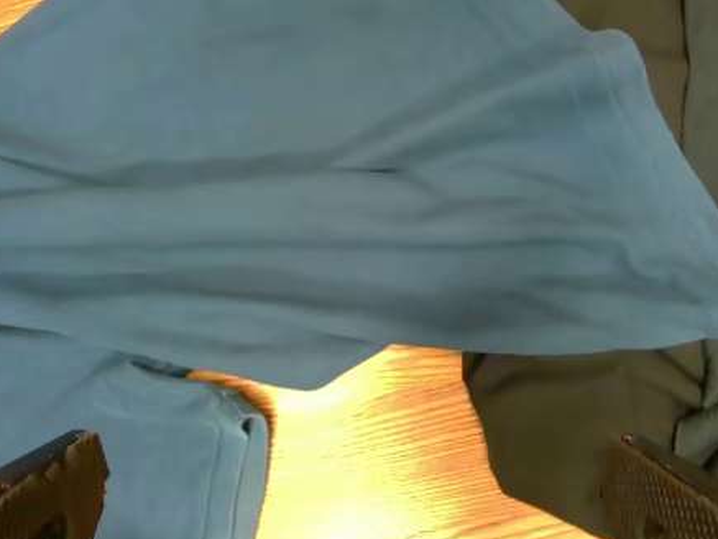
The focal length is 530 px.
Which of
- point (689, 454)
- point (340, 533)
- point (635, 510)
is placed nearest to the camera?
point (635, 510)

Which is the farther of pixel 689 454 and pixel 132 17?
pixel 132 17

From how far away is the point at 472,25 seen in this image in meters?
0.343

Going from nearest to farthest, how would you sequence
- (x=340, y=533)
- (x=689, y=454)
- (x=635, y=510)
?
1. (x=635, y=510)
2. (x=689, y=454)
3. (x=340, y=533)

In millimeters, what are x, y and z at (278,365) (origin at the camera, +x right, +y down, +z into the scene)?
(-54, 64, 355)

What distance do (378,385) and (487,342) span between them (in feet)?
0.246

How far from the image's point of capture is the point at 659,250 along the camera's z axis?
321 mm

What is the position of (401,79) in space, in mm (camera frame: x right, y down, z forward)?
(28, -124, 347)

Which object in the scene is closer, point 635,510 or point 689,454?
point 635,510

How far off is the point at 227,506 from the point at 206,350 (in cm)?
10.6

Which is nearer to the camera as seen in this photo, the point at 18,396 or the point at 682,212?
the point at 682,212

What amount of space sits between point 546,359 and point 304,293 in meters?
0.157

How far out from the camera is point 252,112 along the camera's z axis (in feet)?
1.174

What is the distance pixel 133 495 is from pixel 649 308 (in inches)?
14.02

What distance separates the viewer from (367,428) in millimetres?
350

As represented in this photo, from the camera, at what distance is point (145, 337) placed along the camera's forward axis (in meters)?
0.355

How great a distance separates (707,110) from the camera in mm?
325

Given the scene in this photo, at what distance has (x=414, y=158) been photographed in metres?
0.340

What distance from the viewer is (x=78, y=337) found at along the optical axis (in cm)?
35.7

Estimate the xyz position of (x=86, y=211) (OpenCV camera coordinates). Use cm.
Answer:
(-18.0, -3.8, 34.7)

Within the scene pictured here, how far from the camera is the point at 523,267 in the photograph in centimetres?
33.6

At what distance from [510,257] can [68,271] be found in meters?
0.295

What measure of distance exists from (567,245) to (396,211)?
108 mm
